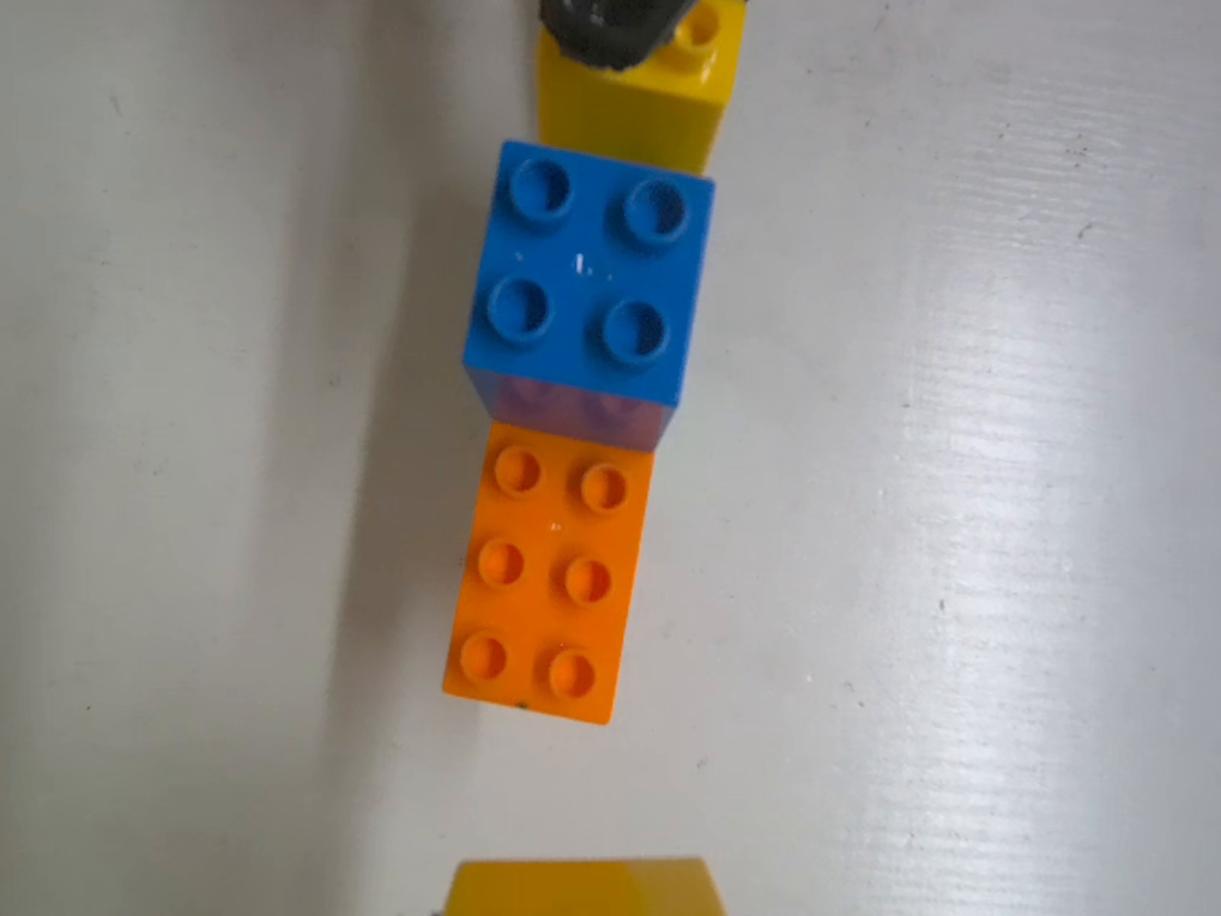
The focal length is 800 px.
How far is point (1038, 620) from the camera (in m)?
0.20
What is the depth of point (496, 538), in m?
0.15
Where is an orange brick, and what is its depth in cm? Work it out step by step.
Location: (562, 493)
Endpoints: (467, 558), (632, 588)
Span in pixels = √((632 − 467)² + (588 − 558)²) = 168 px
True span ≈ 3.1 cm
Distance from the camera = focal length × true span ÷ span in pixels = 800 × 3.1 ÷ 168 = 14.8 cm
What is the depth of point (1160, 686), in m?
0.20
